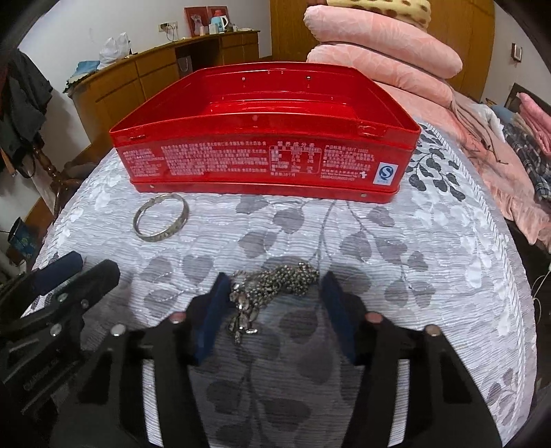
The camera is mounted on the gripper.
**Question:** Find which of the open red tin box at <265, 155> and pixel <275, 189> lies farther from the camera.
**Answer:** Pixel <275, 189> is farther.

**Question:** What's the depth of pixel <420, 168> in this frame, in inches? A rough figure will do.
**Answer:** 7 inches, roughly.

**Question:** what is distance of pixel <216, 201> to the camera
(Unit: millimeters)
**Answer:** It's roughly 160 millimeters from the lens.

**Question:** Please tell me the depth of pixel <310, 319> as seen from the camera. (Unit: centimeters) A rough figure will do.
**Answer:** Depth: 11 centimeters.

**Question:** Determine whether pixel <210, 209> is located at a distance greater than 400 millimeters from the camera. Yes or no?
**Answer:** No

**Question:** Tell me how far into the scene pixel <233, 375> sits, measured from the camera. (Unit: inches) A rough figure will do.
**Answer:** Somewhere near 3 inches.

